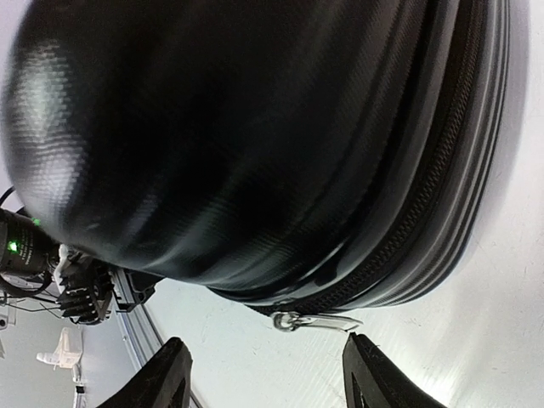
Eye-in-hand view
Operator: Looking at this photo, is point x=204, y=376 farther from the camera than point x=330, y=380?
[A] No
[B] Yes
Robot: [B] Yes
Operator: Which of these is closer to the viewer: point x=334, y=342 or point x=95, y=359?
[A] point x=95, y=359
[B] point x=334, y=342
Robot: [B] point x=334, y=342
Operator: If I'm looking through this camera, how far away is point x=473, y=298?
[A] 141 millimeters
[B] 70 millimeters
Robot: [A] 141 millimeters
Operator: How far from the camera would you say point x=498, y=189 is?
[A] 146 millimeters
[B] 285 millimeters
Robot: [A] 146 millimeters
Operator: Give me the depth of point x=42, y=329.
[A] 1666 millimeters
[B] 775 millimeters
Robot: [B] 775 millimeters
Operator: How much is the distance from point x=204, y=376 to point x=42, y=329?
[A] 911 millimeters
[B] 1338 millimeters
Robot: [A] 911 millimeters
